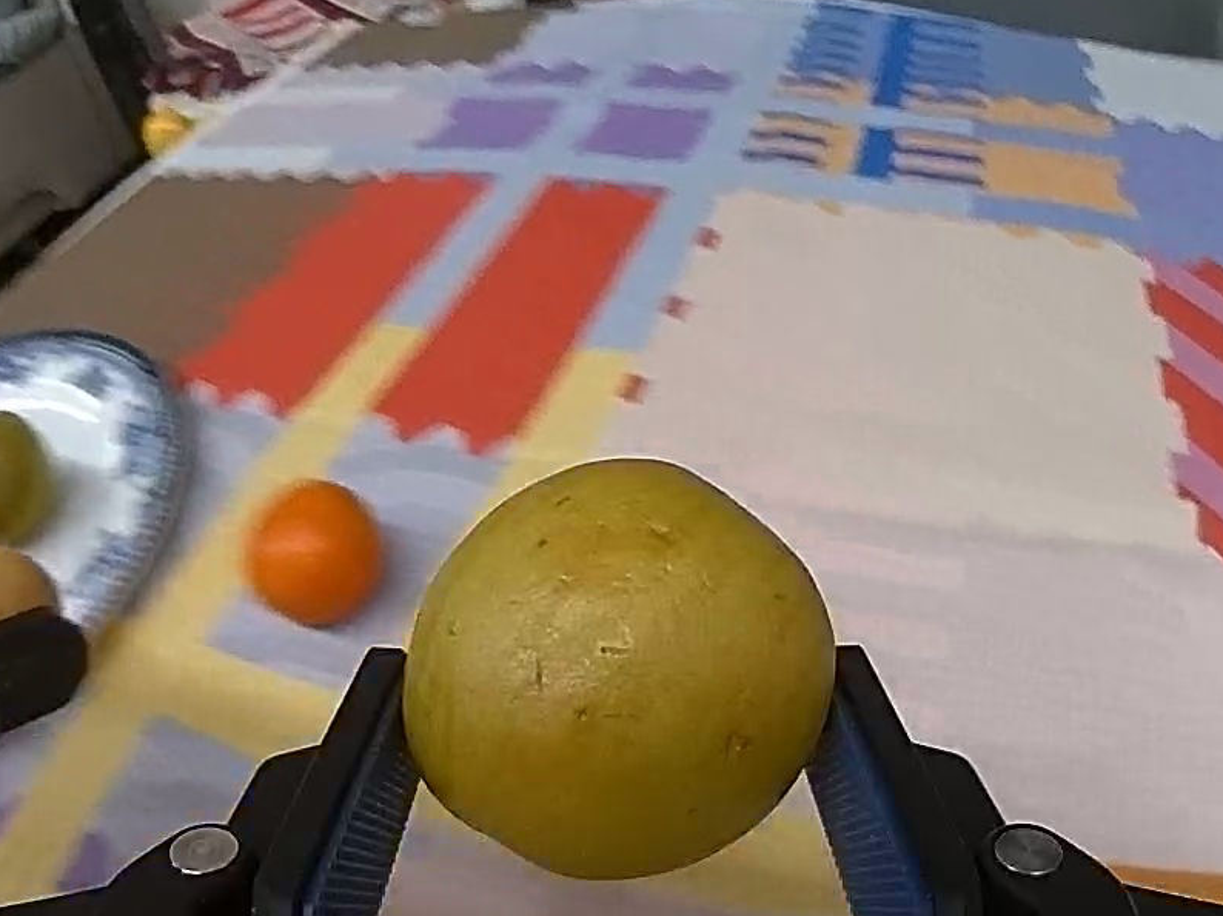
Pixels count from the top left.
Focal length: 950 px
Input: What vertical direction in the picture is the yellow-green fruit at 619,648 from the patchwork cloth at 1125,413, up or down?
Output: Down.
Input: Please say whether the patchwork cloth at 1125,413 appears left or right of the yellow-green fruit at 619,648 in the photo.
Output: Right.
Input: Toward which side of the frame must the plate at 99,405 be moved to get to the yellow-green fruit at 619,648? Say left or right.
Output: Right.
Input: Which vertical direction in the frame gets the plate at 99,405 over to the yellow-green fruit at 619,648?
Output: Down.
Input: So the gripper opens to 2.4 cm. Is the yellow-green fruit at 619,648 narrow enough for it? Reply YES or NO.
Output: NO.
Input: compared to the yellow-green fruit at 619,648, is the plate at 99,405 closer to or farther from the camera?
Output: Farther.
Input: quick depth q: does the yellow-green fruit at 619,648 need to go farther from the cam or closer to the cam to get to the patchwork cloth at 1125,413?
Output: Farther.
